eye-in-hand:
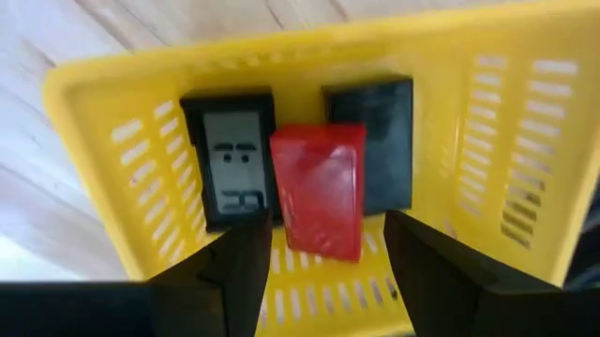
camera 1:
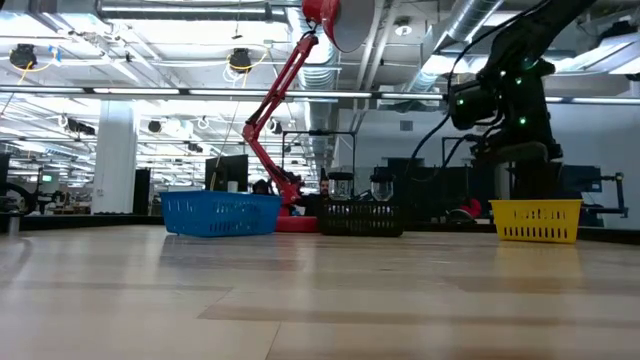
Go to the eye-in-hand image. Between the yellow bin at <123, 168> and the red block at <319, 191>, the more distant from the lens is the red block.
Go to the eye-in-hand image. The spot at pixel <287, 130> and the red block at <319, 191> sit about 2.6 cm from each other.
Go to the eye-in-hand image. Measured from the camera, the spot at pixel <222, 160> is 12.7 cm away.
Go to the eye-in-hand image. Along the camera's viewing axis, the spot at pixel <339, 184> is 11.4 cm out.
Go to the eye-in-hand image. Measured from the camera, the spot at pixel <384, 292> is 13.5 cm away.
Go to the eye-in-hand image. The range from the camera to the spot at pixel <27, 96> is 12.0 cm.
